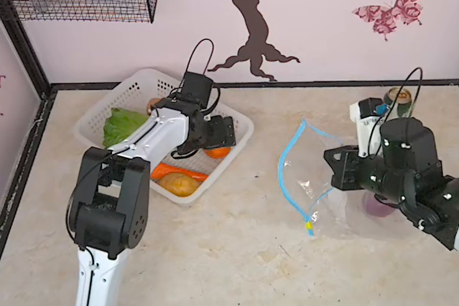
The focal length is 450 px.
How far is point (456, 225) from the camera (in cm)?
54.3
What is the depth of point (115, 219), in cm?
60.9
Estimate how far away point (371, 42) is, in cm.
118.8
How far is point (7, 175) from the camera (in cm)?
111.0
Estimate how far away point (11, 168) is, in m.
1.138
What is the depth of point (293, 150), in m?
0.824
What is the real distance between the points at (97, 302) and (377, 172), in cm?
44.3
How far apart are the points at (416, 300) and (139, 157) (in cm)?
61.6
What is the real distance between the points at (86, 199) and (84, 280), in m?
0.117
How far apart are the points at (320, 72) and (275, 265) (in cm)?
57.4
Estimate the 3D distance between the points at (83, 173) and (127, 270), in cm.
38.2
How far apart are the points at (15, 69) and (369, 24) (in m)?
0.914
